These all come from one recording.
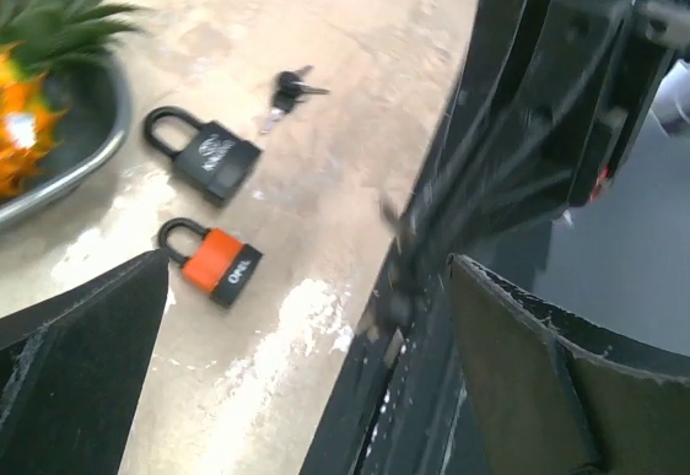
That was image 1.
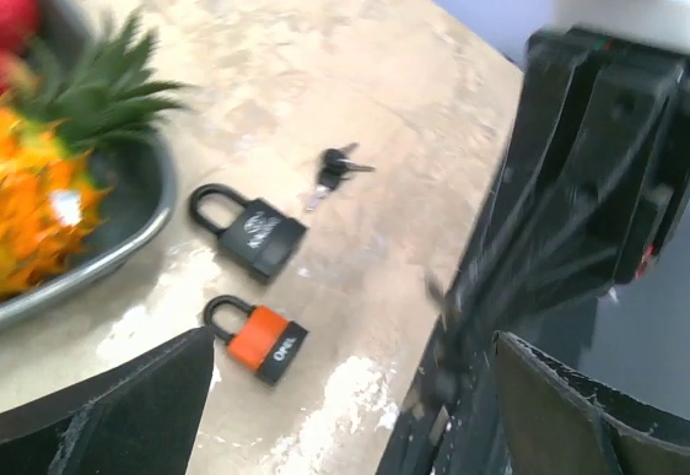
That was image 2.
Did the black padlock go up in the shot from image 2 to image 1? yes
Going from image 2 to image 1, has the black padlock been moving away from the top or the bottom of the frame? the bottom
